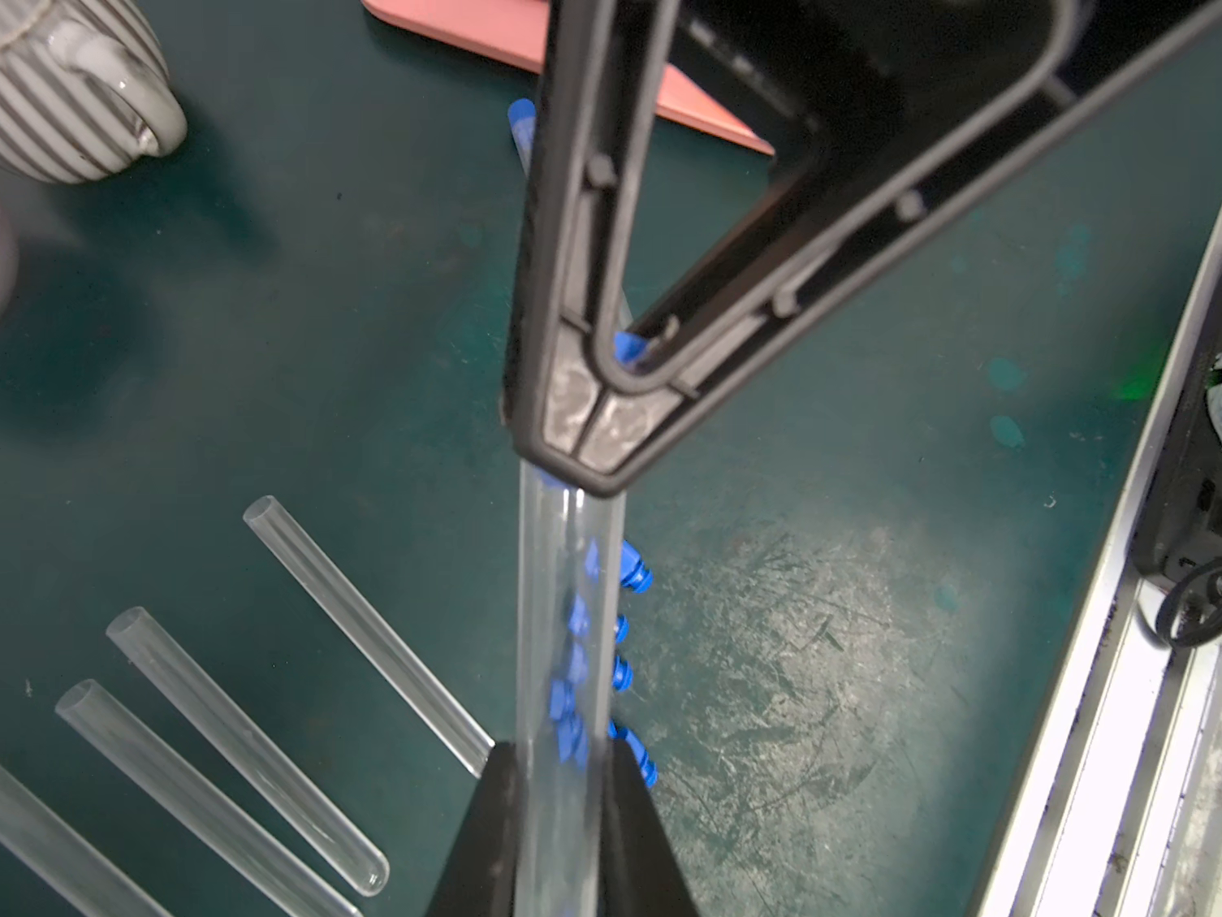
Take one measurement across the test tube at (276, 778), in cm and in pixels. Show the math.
Real size ≈ 15.2 cm
Edges: (118, 615), (382, 886)
Apparent size = √((382 − 118)² + (886 − 615)²) = 378 px
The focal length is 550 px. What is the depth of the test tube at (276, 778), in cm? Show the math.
Distance from the camera = focal length × real size / apparent size = 550 × 15.2 / 378 = 22.1 cm
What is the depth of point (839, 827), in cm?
22.6
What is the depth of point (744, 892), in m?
0.219
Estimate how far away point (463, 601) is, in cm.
23.8
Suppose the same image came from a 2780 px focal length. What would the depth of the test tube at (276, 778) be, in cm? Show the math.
Distance from the camera = focal length × real size / apparent size = 2780 × 15.2 / 378 = 111.8 cm
